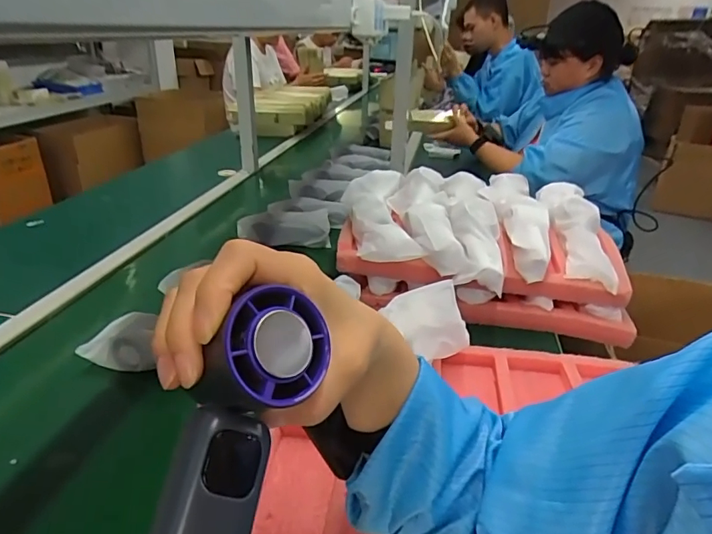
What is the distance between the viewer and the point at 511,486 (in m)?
0.294

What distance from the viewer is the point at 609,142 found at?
47.86 inches

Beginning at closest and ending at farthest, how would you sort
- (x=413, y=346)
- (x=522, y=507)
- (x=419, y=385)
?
(x=522, y=507)
(x=419, y=385)
(x=413, y=346)

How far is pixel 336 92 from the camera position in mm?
2330

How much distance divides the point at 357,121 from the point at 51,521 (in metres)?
2.202

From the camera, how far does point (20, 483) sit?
1.516 feet

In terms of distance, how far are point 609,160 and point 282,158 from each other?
0.941m

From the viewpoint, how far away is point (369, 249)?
0.671 m

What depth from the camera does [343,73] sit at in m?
2.538

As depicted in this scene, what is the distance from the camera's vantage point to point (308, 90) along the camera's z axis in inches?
77.02

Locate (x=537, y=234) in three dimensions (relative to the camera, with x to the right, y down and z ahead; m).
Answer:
(0.266, -0.047, 0.715)

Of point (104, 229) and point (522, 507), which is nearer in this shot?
point (522, 507)

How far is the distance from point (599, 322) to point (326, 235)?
0.492 m

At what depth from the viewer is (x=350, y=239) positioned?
0.743 m

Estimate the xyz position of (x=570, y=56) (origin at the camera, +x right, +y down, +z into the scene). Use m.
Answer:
(0.538, -0.528, 1.227)

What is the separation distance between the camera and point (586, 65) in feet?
4.073

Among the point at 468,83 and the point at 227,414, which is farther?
the point at 468,83

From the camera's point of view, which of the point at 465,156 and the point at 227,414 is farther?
the point at 465,156

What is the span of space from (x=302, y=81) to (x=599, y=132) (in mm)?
1353

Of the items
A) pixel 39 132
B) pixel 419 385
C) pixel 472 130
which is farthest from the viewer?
pixel 39 132

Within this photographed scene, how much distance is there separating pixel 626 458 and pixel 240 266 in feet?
0.674

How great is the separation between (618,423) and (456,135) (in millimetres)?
1221

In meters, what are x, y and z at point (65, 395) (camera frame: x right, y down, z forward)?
(-0.340, 0.151, 0.574)
